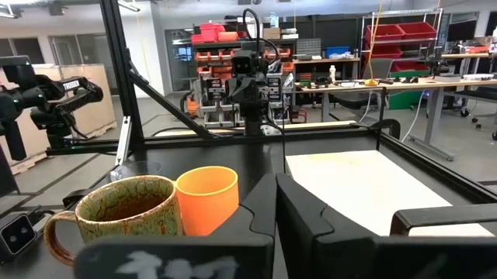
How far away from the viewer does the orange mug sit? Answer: The distance from the camera to the orange mug is 387 millimeters.
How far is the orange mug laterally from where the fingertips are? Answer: The lateral move that lines the hand up with the orange mug is 76 millimeters left.
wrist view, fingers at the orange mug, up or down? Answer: To line up on the orange mug, the camera view shows the gripper should go down.
